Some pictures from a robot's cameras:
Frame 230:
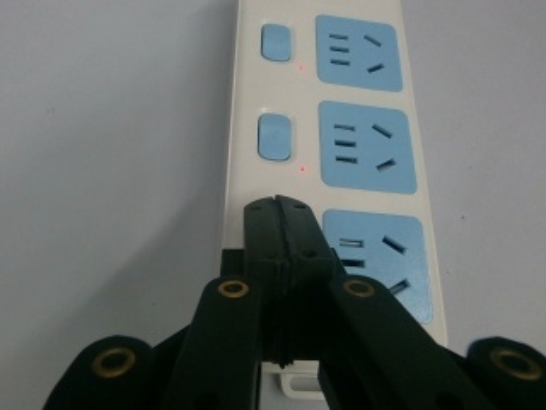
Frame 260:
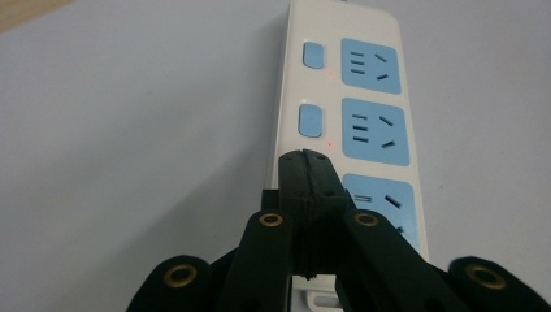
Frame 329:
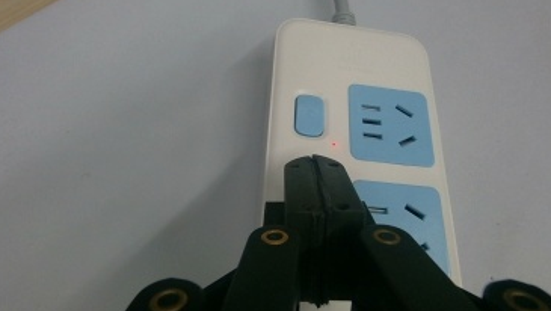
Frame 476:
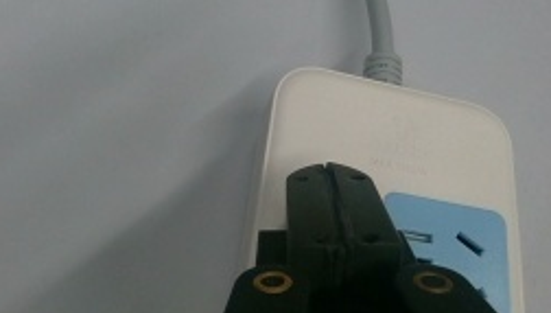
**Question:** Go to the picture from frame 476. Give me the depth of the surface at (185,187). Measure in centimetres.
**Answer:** 14.0 cm.

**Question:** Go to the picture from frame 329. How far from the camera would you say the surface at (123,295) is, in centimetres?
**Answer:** 12.1 cm.

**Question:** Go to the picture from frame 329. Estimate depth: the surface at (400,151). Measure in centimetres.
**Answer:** 12.6 cm.

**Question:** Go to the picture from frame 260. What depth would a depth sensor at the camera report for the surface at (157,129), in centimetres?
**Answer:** 15.2 cm.

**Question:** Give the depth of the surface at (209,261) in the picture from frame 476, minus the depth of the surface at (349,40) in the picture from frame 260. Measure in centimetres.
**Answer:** -2.8 cm.

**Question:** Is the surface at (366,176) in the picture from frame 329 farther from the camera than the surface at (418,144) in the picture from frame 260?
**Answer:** No.

